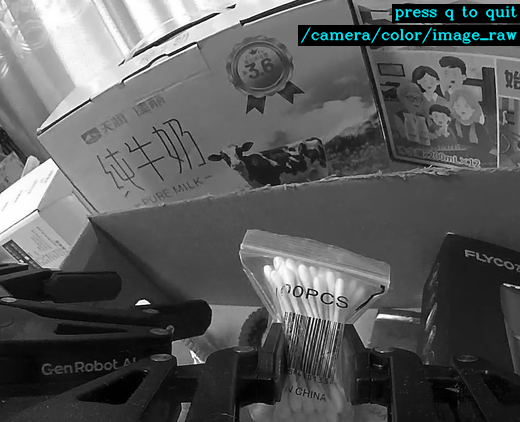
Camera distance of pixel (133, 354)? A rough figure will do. about 11 centimetres
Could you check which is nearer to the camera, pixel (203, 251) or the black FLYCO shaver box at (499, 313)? the black FLYCO shaver box at (499, 313)
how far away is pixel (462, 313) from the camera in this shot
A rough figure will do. about 14 centimetres
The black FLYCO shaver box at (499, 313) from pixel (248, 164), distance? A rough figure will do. about 22 centimetres
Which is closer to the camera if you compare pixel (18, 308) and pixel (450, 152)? pixel (18, 308)
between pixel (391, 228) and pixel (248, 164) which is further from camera pixel (248, 164)
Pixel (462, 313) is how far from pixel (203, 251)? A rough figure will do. about 18 centimetres
